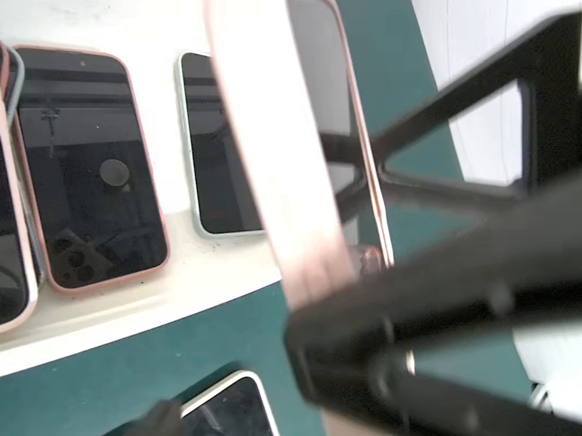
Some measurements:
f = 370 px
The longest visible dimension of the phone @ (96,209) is 14.8 cm.
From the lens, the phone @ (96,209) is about 23.5 cm away.
